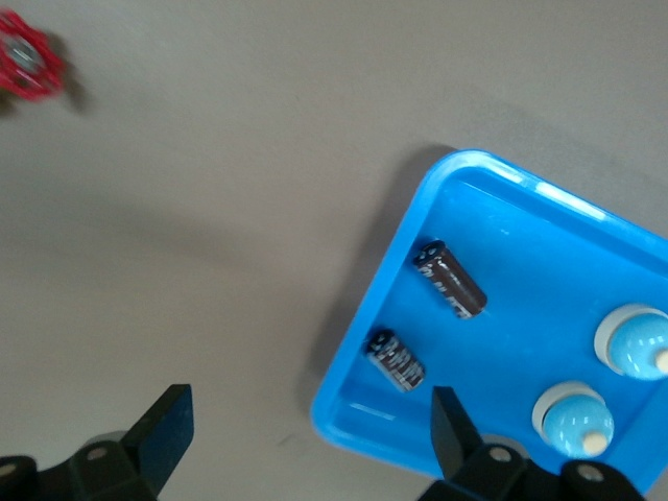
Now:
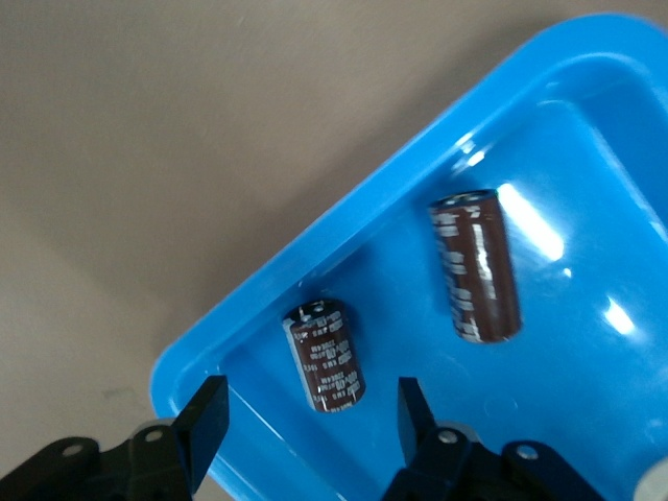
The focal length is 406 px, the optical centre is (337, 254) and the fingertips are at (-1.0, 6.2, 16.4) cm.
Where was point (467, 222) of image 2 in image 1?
[437, 267]
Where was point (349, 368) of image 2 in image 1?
[412, 362]
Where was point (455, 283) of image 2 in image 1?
[444, 295]
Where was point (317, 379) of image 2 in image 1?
[399, 375]
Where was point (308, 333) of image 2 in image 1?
[385, 355]
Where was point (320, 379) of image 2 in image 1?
[401, 374]
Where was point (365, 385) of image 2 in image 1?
[424, 365]
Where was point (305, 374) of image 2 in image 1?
[392, 376]
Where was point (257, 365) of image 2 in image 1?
[360, 385]
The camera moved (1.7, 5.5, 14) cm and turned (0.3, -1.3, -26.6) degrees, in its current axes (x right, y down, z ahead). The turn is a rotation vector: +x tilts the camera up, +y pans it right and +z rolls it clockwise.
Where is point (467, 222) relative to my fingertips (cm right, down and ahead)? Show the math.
Same point in image 1: (437, 267)
Lens distortion: small
Corrected for the turn = (437, 267) rotated by (-0.3, 1.3, 26.6) degrees = (430, 315)
Disparity in y = 315 - 222 = 93 px
Pixels from centre = 315 - 254 = 61 px
Depth = (focal length * move down - pixels from centre * move ahead) / disparity = (406 * 5.5 - 61 * 14) / 93 = (2233 - 854) / 93 = 1379 / 93 = 14.8 cm
Right of the camera = (x - centre x) * depth / focal length = (467 - 337) * 14.8 / 406 = 4.7 cm
Down from the camera = (y - centre y) * depth / focal length = (222 - 254) * 14.8 / 406 = -1.2 cm
Offset = (right, down, depth) - fingertips = (4.7, -1.2, 14.8) - (-1.0, 6.2, 16.4) = (5.7, -7.4, -1.6) cm
Between the fingers? no
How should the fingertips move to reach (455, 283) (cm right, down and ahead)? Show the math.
Same point in image 1: (444, 295)
Lens distortion: small
Corrected for the turn = (444, 295) rotated by (-0.3, 1.3, 26.6) degrees = (423, 343)
Disparity in y = 343 - 283 = 60 px
Pixels from centre = 343 - 254 = 89 px
Depth = (focal length * move down - pixels from centre * move ahead) / disparity = (406 * 5.5 - 89 * 14) / 60 = (2233 - 1246) / 60 = 987 / 60 = 16.4 cm
Right of the camera = (x - centre x) * depth / focal length = (455 - 337) * 16.4 / 406 = 4.8 cm
Down from the camera = (y - centre y) * depth / focal length = (283 - 254) * 16.4 / 406 = 1.2 cm
Offset = (right, down, depth) - fingertips = (4.8, 1.2, 16.4) - (-1.0, 6.2, 16.4) = (5.8, -5.0, 0.0) cm
Between the fingers? no
